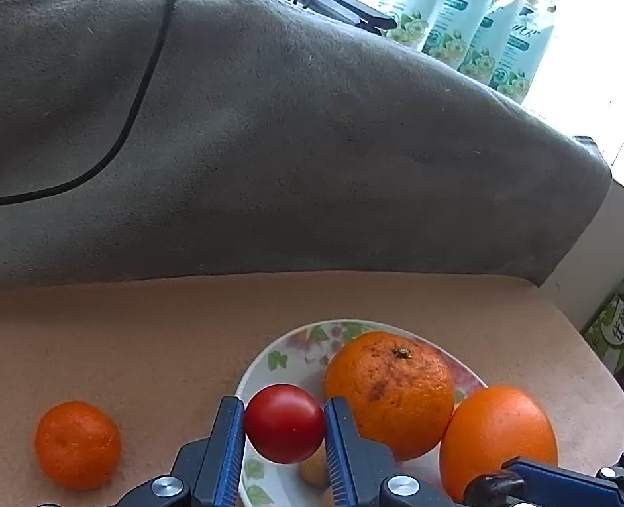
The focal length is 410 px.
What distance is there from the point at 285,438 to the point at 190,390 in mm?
120

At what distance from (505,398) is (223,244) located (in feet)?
0.60

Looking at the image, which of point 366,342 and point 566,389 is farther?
point 566,389

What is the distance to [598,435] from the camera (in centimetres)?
27.7

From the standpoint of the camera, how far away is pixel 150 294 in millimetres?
244

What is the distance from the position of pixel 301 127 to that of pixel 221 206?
0.06m

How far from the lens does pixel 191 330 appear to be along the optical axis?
237 mm

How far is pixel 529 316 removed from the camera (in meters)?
0.40

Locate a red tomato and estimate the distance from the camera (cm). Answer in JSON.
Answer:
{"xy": [285, 424], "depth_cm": 10.5}

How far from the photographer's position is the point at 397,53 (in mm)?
231

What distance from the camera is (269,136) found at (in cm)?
21.2

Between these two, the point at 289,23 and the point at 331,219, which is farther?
the point at 331,219

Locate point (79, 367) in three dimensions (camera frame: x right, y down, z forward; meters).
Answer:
(-0.128, 0.060, 0.191)

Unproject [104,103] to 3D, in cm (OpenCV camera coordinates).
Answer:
(-10.1, -7.8, 17.5)

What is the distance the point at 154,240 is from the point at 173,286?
1.78 inches

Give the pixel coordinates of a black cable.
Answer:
[134,114]

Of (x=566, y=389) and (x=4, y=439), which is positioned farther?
(x=566, y=389)

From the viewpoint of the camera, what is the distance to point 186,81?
0.19 meters

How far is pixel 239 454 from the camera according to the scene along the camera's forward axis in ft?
0.31
